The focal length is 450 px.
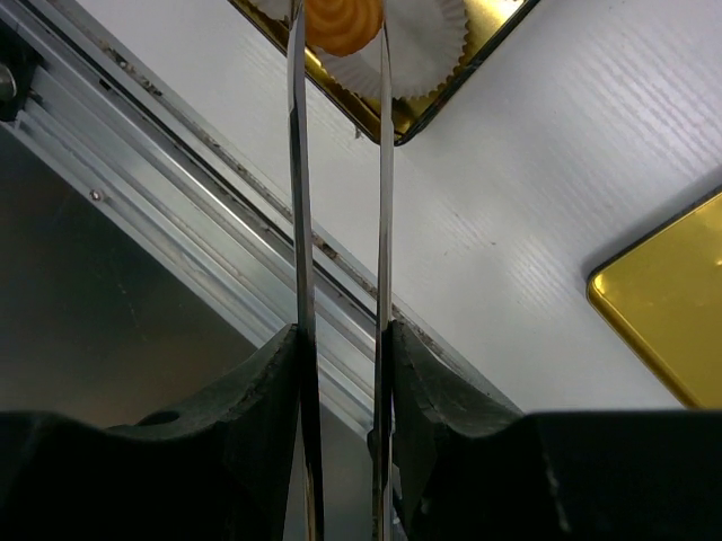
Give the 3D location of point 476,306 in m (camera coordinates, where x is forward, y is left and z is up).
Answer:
(0.313, -0.080, -0.023)

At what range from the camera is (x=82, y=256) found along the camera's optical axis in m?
0.405

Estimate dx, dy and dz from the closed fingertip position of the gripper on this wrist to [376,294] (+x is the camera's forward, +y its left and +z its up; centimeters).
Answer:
(18.6, -1.5, 0.4)

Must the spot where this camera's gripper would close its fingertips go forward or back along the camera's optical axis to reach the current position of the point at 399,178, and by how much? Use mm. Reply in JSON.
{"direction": "forward", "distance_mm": 142}

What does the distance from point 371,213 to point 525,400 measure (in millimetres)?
181

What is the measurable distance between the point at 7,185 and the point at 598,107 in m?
0.474

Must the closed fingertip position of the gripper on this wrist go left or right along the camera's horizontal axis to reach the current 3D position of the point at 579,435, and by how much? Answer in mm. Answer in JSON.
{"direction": "right", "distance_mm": 21}

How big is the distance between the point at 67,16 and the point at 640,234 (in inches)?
16.27

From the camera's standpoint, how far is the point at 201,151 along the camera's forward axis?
0.327 m

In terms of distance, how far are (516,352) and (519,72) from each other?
0.185m

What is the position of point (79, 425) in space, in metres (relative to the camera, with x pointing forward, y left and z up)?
(0.034, 0.022, -0.012)

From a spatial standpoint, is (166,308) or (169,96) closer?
(169,96)

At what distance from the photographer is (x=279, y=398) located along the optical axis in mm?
84

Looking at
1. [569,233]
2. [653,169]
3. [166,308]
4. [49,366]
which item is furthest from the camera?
[49,366]

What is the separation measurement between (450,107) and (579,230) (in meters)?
0.108

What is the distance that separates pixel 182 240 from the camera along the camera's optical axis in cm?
36.6

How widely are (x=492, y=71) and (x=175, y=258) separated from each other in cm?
28.3

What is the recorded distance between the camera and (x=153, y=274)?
15.35 inches

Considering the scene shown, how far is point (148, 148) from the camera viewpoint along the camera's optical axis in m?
0.340

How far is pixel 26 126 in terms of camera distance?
36.6 centimetres

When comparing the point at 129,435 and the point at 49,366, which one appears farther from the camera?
the point at 49,366

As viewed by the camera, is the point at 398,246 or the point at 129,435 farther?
the point at 398,246

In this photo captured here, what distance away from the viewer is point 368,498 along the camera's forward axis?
43.0 cm

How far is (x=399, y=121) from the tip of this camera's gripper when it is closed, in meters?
0.153

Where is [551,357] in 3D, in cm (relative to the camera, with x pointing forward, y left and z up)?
(31.2, -13.2, -5.9)

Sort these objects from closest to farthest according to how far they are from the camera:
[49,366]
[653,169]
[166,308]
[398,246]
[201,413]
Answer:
[201,413]
[653,169]
[398,246]
[166,308]
[49,366]

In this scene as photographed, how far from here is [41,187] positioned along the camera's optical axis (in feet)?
1.266
